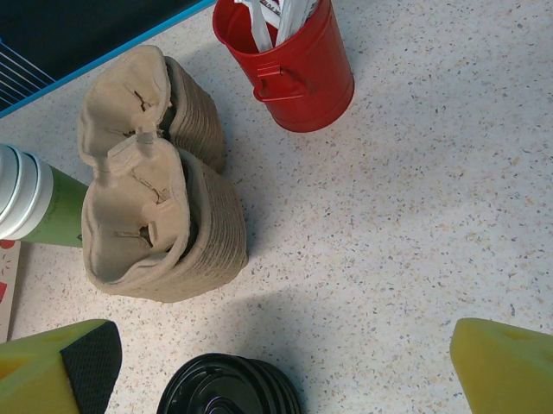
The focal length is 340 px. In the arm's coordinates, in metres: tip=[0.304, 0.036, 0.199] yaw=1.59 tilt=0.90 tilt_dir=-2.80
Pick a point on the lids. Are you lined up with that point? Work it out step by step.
Lids: at (229, 388)
Going straight down, the gripper lands at: (374, 339)
Offset right in the image ~ -0.096 m
Offset up in the image ~ -0.031 m
Image right, in the arm's axes = (cos(yaw), sin(yaw)) = (cos(1.59), sin(1.59)) = (-0.019, 1.000)
Image up, in the arm's axes = (-sin(yaw), cos(yaw)) = (-1.000, -0.019)
Move = offset right * image right + offset up * image up = -0.096 * (-0.019, 1.000) + (-0.031) * (-1.000, -0.019) = (0.033, -0.095) m
Goal = tip + move = (0.304, 0.036) + (0.033, -0.095) = (0.337, -0.059) m
Length of the move = sqrt(0.033**2 + (-0.095)**2) = 0.101 m
Lined up (within 0.02 m)? 0.101 >= 0.02, so no
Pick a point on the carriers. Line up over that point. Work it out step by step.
Carriers: at (147, 216)
Going straight down, the gripper lands at: (374, 339)
Offset right in the image ~ -0.167 m
Offset up in the image ~ 0.100 m
Image right, in the arm's axes = (cos(yaw), sin(yaw)) = (cos(1.59), sin(1.59)) = (-0.019, 1.000)
Image up, in the arm's axes = (-sin(yaw), cos(yaw)) = (-1.000, -0.019)
Move = offset right * image right + offset up * image up = -0.167 * (-0.019, 1.000) + 0.100 * (-1.000, -0.019) = (-0.097, -0.169) m
Goal = tip + move = (0.304, 0.036) + (-0.097, -0.169) = (0.207, -0.133) m
Length of the move = sqrt((-0.097)**2 + (-0.169)**2) = 0.195 m
Lined up already (within 0.02 m)? 0.195 >= 0.02, so no
